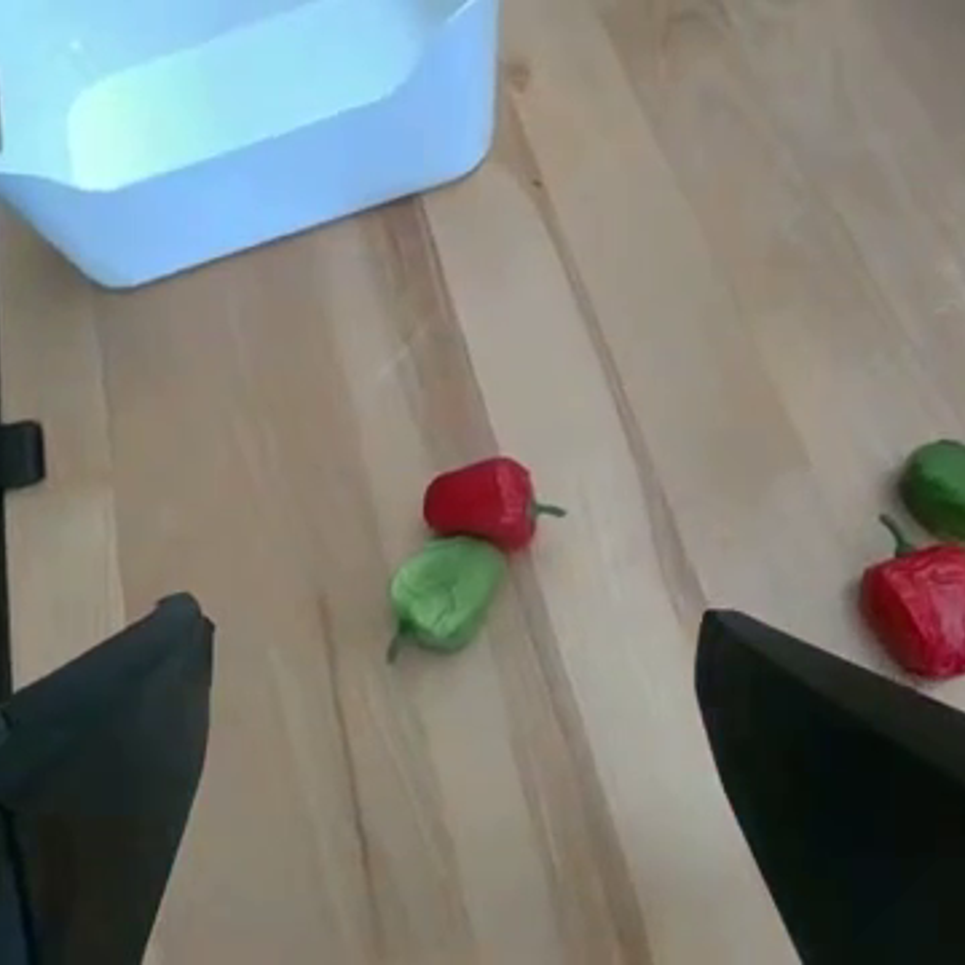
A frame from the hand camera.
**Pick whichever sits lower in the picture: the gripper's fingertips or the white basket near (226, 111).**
The gripper's fingertips are lower in the picture.

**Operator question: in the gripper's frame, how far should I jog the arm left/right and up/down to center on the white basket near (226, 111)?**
It's 8.2 centimetres left and 7.7 centimetres up in the gripper's frame.

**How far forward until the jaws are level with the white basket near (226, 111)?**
About 32.0 centimetres along the axis.

